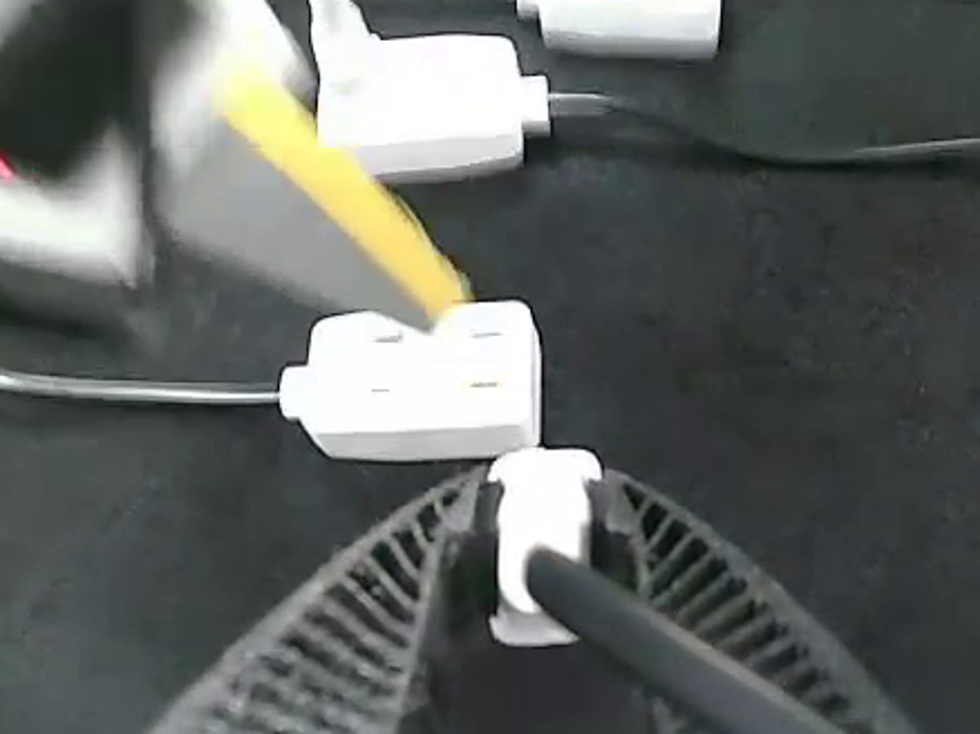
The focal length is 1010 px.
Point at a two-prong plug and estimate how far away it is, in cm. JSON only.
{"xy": [542, 509], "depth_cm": 12.5}
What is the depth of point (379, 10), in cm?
27.8
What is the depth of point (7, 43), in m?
0.12
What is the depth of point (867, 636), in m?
0.20
